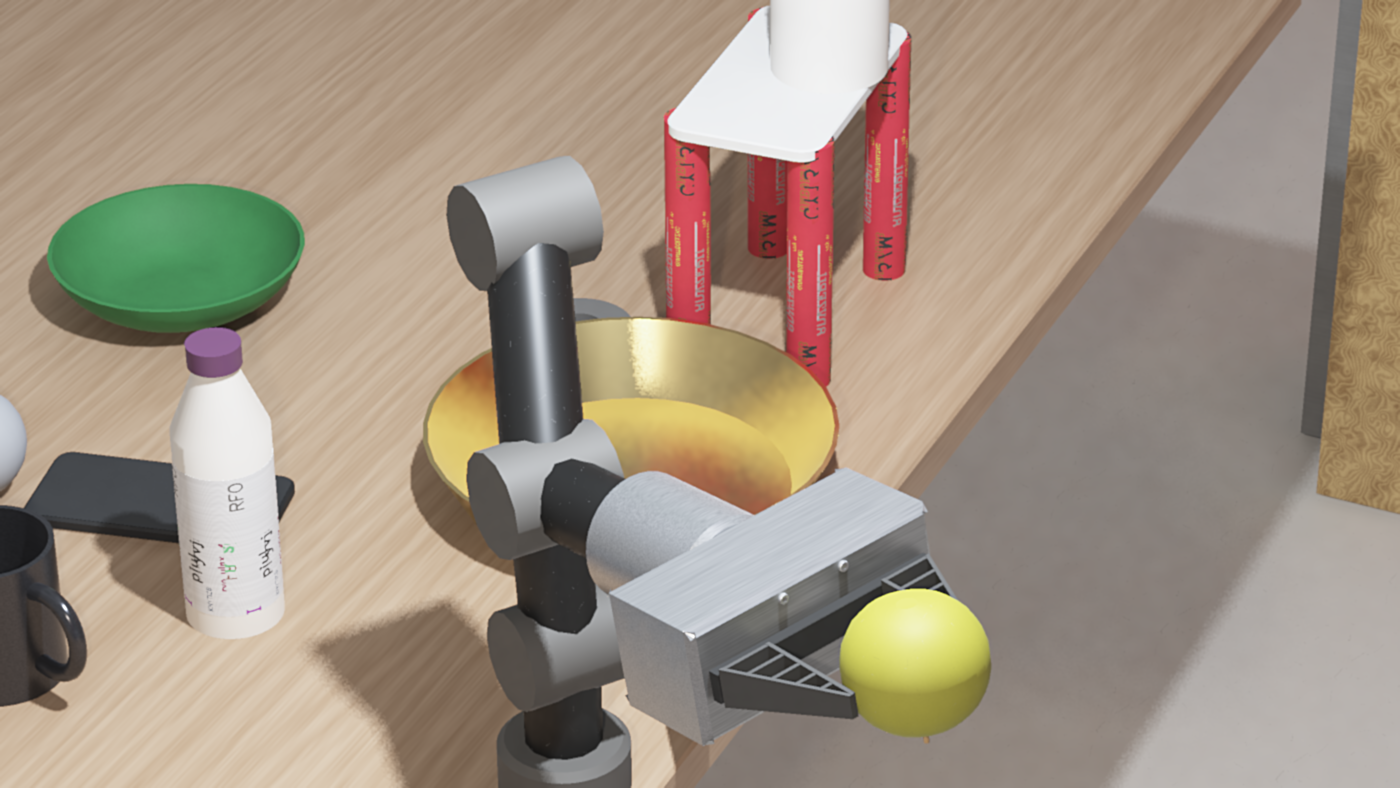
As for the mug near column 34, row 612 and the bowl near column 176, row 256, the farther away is the bowl.
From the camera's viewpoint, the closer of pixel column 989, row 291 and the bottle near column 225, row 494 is the bottle near column 225, row 494.
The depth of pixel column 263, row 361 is 239 centimetres.
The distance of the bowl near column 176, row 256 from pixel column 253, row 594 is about 42 centimetres.
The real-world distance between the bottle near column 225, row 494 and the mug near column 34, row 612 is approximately 12 centimetres.
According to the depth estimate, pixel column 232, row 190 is 250 centimetres from the camera.
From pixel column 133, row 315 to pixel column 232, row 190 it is 15 centimetres.
